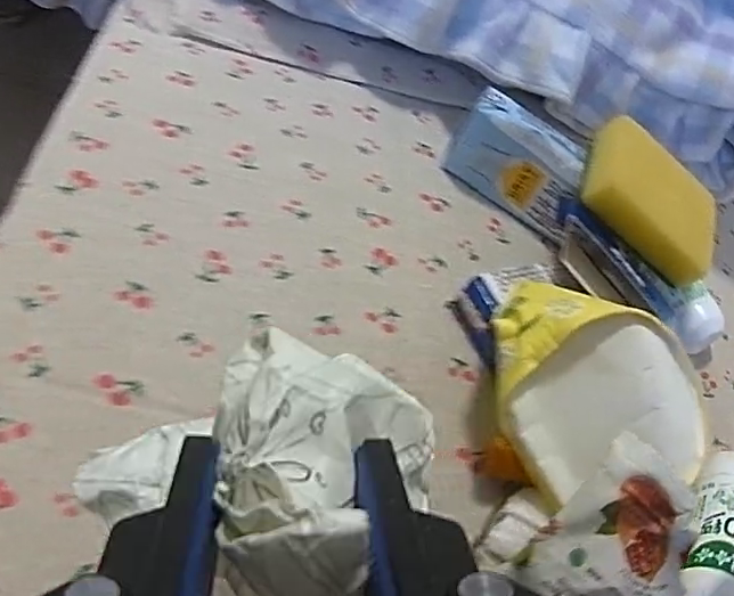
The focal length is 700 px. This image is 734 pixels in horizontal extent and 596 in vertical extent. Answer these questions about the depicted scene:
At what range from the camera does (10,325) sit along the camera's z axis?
246 millimetres

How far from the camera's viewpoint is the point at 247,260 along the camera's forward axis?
31.5 centimetres

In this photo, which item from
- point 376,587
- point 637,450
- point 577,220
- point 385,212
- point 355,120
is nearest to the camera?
point 376,587

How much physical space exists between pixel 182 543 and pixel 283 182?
0.283m

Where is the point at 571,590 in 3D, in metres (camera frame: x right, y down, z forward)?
(0.077, 0.107, 0.235)

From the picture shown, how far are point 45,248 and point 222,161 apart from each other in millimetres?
109

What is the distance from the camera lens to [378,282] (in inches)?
13.35

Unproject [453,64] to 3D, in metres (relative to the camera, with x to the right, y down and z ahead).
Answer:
(0.062, -0.162, 0.470)

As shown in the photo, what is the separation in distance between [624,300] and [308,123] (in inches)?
7.88

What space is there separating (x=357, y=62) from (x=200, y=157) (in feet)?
0.500

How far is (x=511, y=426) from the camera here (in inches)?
10.69

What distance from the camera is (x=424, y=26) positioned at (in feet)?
1.361

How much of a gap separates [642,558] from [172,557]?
201mm

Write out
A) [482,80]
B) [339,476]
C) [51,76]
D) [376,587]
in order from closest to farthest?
[376,587] < [339,476] < [482,80] < [51,76]

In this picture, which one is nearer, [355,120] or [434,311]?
[434,311]

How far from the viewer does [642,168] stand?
0.355 m

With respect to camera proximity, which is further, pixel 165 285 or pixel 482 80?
pixel 482 80

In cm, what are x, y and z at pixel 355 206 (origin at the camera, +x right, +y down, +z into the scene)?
(-0.6, -4.8, 36.6)

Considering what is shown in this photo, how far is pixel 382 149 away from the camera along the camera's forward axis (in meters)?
0.407

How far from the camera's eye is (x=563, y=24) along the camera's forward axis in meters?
0.414

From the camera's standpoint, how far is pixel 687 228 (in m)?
0.360

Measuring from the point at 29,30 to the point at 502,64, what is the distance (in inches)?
27.84

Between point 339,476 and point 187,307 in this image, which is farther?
point 187,307
